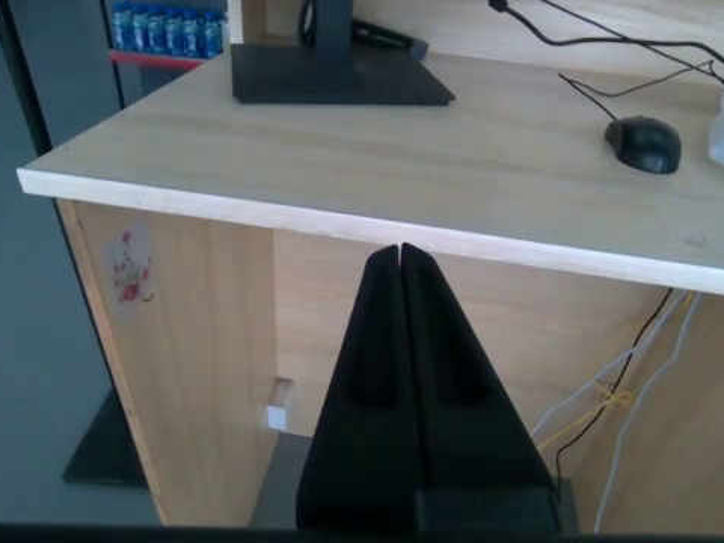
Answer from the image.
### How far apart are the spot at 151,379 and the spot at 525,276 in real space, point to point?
Approximately 60.0 centimetres.

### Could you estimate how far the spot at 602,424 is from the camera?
The depth is 99.1 centimetres.

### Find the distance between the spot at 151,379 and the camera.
Looks like 47.4 centimetres.

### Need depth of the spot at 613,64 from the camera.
62.7 centimetres from the camera.

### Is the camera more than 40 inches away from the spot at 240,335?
Nope

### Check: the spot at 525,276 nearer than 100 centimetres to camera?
Yep

